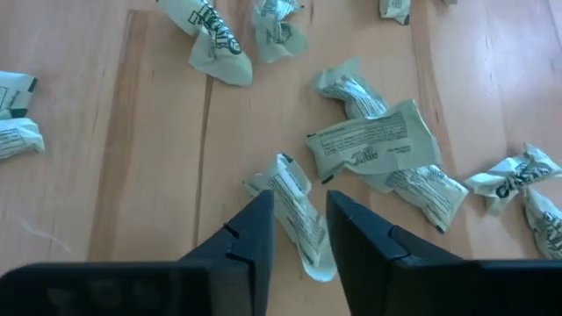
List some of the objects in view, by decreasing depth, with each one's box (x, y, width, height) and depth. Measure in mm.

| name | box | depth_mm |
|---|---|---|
| white paper packet | [465, 143, 97, 73] | 152 |
| white paper packet | [523, 187, 39, 73] | 149 |
| white paper packet | [312, 57, 76, 61] | 148 |
| white paper packet | [252, 0, 56, 63] | 144 |
| white paper packet | [385, 165, 83, 68] | 143 |
| white paper packet | [158, 0, 95, 86] | 138 |
| white paper packet | [306, 100, 136, 83] | 138 |
| white paper packet | [244, 154, 92, 128] | 128 |

